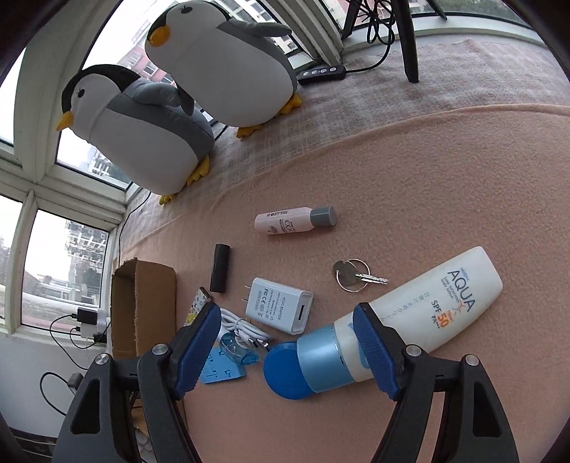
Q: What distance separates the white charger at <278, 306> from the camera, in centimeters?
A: 16.2
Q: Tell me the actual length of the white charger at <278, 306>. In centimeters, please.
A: 5.1
